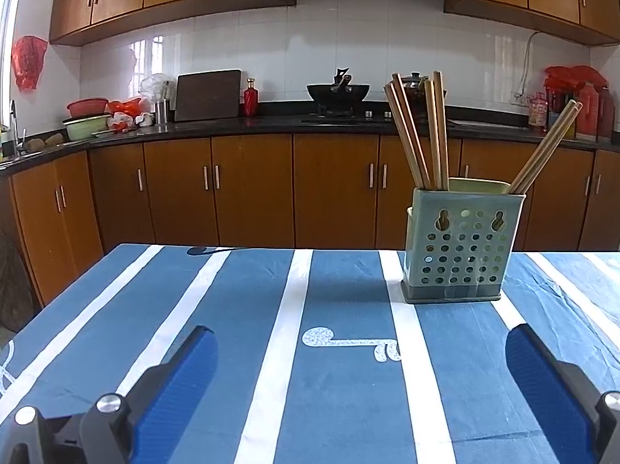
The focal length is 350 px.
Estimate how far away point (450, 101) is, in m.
2.009
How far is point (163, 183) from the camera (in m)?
1.501
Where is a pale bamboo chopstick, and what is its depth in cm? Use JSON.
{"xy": [388, 89], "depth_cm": 30.9}
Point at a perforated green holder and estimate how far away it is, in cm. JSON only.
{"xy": [461, 233], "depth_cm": 39.6}
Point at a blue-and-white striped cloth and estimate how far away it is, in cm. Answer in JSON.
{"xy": [363, 440], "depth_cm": 23.4}
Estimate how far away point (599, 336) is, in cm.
34.6
